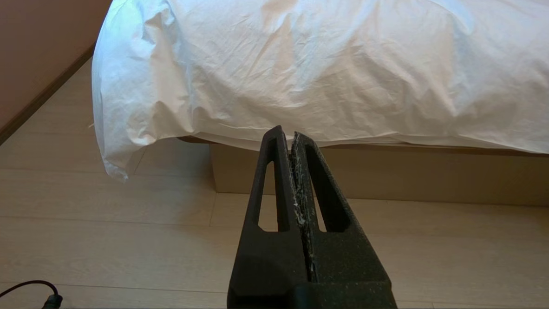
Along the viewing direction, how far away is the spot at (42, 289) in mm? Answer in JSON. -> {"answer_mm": 753}
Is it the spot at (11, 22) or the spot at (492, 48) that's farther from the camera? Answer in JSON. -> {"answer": "spot at (11, 22)"}
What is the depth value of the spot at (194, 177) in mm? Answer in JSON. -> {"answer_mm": 1043}
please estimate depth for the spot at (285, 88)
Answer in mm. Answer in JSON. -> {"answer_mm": 588}
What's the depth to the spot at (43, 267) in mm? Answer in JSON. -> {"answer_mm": 791}
